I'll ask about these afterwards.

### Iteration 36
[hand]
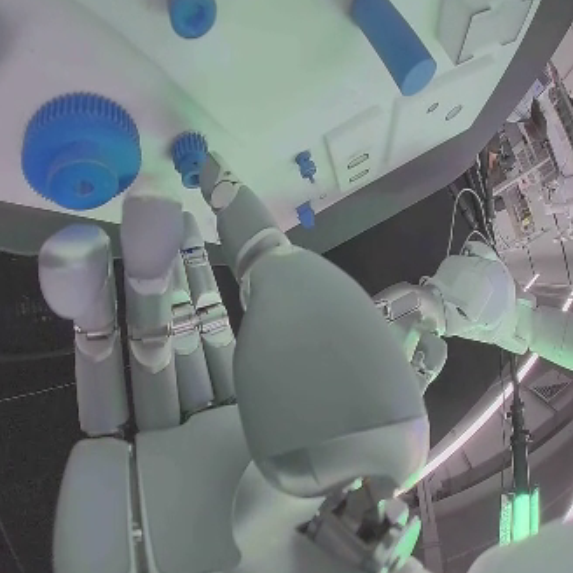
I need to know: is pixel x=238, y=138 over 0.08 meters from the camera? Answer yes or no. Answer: Yes.
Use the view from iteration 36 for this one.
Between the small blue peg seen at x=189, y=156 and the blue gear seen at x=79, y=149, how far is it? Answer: About 0.055 meters.

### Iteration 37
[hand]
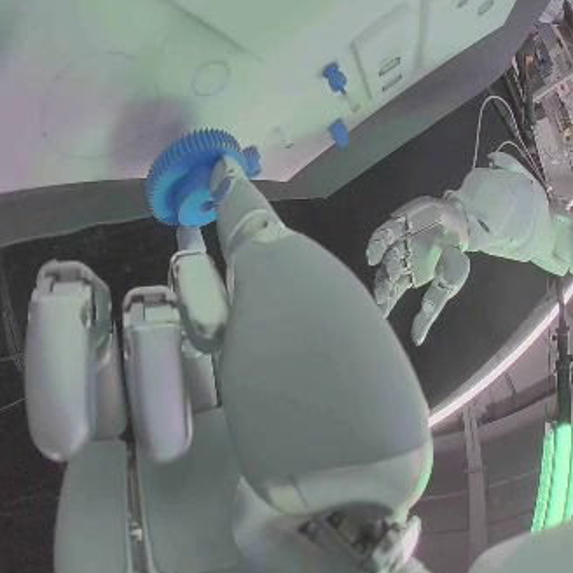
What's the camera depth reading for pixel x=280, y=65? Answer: About 0.127 meters.
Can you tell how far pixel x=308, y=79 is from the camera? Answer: About 0.155 meters.
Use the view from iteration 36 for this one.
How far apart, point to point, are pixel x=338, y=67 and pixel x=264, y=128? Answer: About 0.054 meters.
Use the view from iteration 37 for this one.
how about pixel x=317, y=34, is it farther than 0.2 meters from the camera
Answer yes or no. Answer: No.
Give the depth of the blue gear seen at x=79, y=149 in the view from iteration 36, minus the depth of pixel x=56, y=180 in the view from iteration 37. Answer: -0.028 meters.
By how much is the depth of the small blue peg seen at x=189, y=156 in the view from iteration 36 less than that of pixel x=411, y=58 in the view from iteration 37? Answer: 0.066 meters.
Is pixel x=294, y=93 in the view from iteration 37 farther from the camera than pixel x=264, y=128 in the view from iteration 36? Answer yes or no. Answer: Yes.
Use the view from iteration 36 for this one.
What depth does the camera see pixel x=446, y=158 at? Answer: About 0.350 meters.
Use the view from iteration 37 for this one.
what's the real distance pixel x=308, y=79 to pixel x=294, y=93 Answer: About 0.015 meters.
